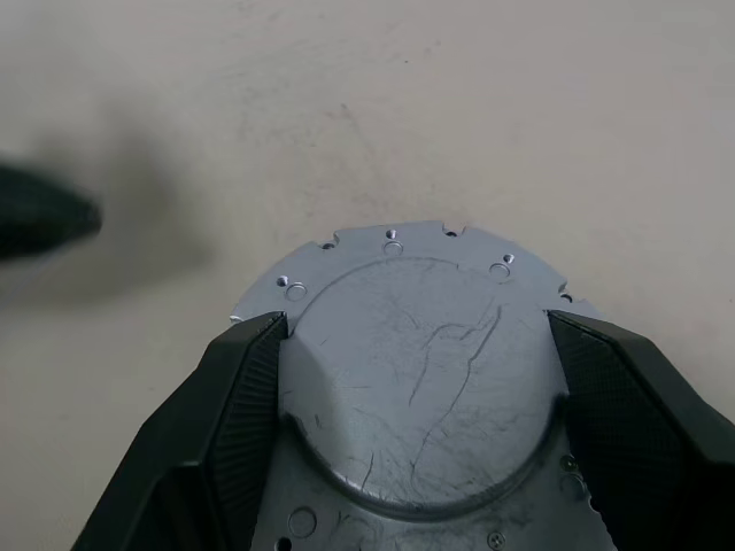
Query: Quick one: depth of the spot at <534, 527>?
Result: 7.5 cm
Query: Quick one: depth of the spot at <580, 497>?
Result: 7.8 cm
Query: Quick one: depth of the spot at <98, 148>?
Result: 17.3 cm
Query: Quick one: depth of the spot at <415, 355>?
Result: 9.1 cm
Query: Quick one: depth of the spot at <287, 499>?
Result: 7.9 cm
Query: Quick one: depth of the spot at <233, 323>?
Result: 10.4 cm
Query: Let me check the distance from the spot at <98, 148> to the spot at <233, 119>.
Result: 5.3 cm
